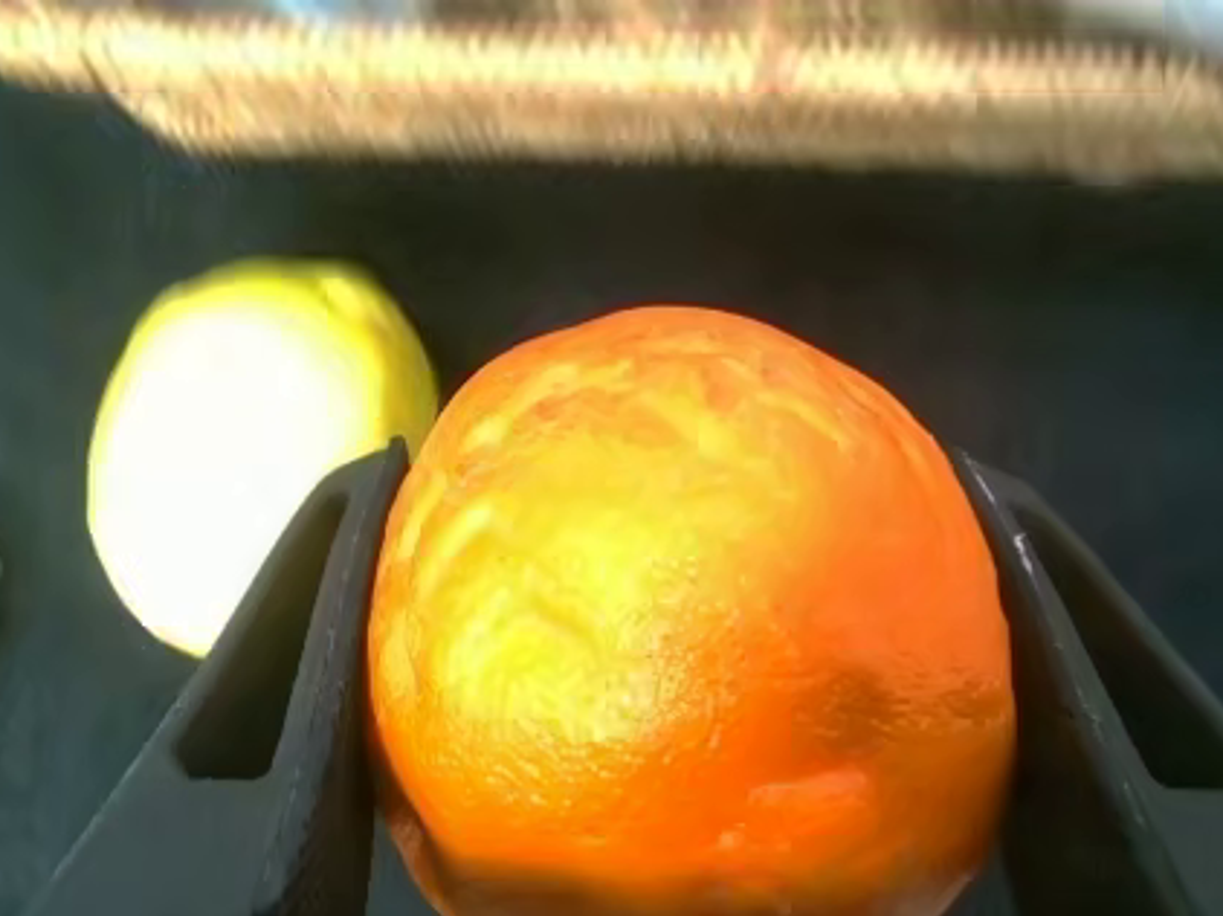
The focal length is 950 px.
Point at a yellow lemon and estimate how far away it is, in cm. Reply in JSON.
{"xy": [244, 436], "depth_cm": 16.2}
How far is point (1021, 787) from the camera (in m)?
0.097
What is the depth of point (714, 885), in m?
0.082
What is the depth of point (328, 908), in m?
0.083
